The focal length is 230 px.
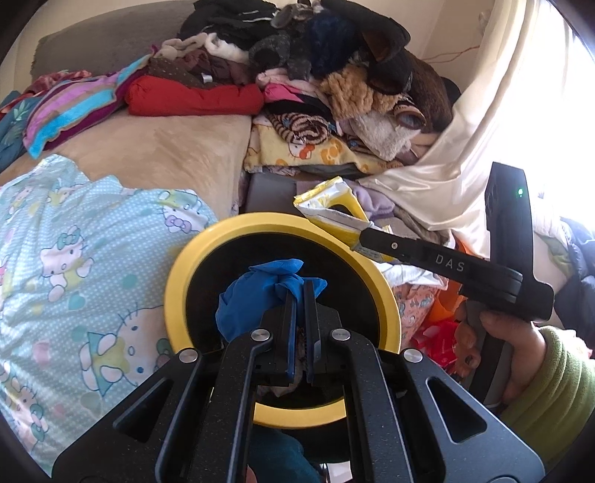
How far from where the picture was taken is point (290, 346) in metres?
0.076

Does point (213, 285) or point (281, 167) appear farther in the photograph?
point (281, 167)

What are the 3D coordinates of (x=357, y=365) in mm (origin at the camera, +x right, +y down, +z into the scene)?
(18, 40, 61)

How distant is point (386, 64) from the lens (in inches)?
20.82

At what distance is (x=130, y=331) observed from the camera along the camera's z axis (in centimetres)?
16.9

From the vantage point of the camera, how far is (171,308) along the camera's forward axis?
18.0 cm

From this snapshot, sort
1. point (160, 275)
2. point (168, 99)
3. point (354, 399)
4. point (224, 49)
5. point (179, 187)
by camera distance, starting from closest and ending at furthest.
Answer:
1. point (354, 399)
2. point (160, 275)
3. point (179, 187)
4. point (168, 99)
5. point (224, 49)

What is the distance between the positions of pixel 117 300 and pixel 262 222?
8.42 inches

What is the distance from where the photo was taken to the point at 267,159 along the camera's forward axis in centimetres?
78.8

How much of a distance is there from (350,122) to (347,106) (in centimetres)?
10.4

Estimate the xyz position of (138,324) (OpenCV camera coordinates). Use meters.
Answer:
(-0.161, 0.089, 0.179)

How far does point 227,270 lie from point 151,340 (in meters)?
0.130

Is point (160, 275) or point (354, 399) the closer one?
point (354, 399)

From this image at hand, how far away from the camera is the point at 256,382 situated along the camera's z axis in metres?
0.065

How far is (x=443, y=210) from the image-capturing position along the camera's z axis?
0.678 m

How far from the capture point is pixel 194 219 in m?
0.327

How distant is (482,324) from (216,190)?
47.8cm

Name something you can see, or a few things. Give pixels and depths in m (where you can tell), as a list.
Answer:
- crumpled blue glove (260, 293): 0.125 m
- patterned blanket (74, 267)
- yellow-rimmed bin (174, 297): 0.191 m
